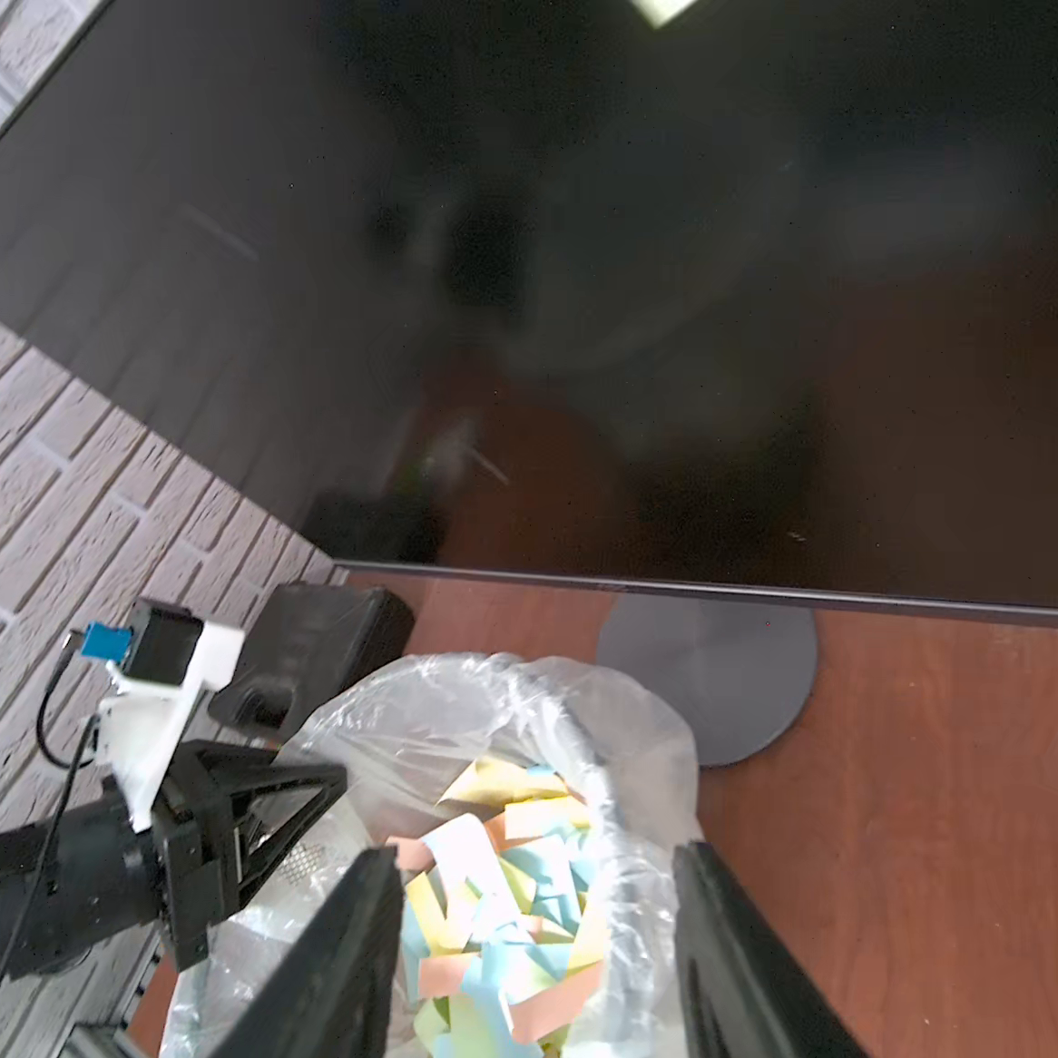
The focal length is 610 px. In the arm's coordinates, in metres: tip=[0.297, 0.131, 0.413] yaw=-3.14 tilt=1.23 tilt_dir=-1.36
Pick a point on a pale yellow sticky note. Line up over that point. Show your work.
Pale yellow sticky note: at (491, 784)
Going straight down, the gripper lands at: (878, 1048)
Error right in the image ≈ -0.169 m
Error up in the image ≈ 0.117 m
Image right, in the arm's axes = (cos(yaw), sin(yaw)) = (cos(-3.14), sin(-3.14)) = (-1.000, -0.002)
Image up, in the arm's axes = (-sin(yaw), cos(yaw)) = (0.002, -1.000)
Move = error right · image right + error up · image up = -0.169 · (-1.000, -0.002) + 0.117 · (0.002, -1.000) = (0.169, -0.117) m
Goal = tip + move = (0.297, 0.131) + (0.169, -0.117) = (0.466, 0.014) m
Distance to move = √(0.169² + (-0.117)²) = 0.206 m
Lined up to begin with (within 0.02 m)? 0.206 ≥ 0.02, so no
